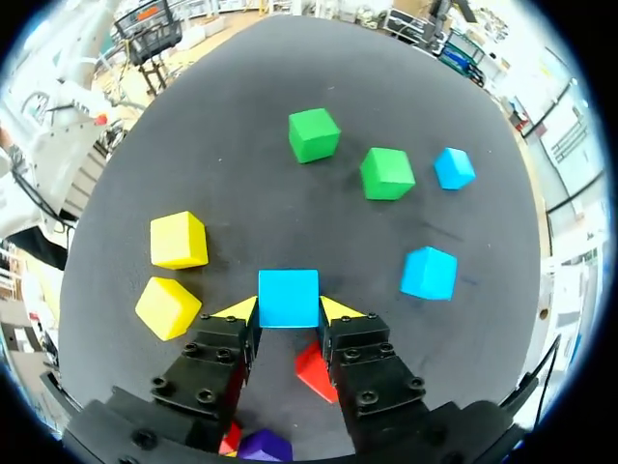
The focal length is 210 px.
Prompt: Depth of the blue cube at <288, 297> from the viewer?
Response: 9.9 cm, roughly.

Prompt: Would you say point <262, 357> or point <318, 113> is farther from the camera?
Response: The farther one is point <318, 113>.

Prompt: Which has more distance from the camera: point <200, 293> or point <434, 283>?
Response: Point <200, 293>.

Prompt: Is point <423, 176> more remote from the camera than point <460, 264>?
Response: Yes.

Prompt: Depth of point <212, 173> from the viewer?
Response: Approximately 15.5 cm.

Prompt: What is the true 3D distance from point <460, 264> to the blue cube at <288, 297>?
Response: Close to 15.5 cm.

